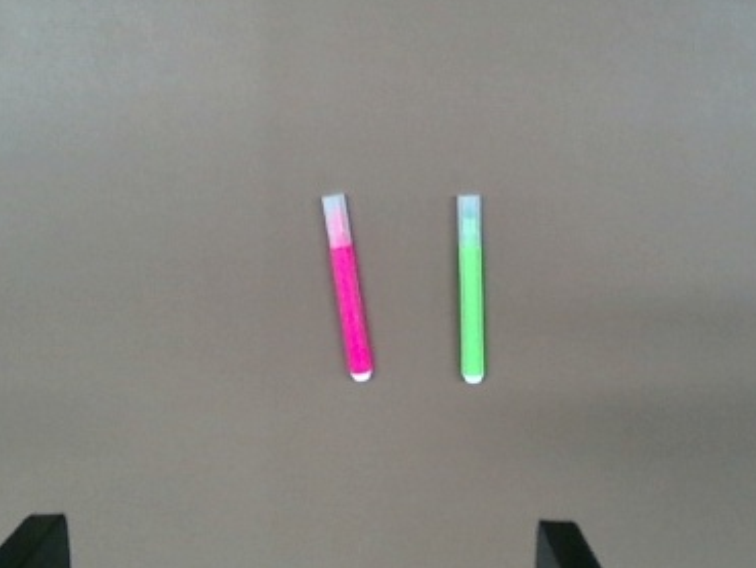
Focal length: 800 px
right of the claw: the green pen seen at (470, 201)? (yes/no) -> Yes
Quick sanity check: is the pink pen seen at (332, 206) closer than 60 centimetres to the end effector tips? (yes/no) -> Yes
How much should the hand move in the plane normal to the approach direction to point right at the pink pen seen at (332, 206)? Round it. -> Move the gripper 1 centimetre left and 5 centimetres up.
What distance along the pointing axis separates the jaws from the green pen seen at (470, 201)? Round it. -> Still 39 centimetres.
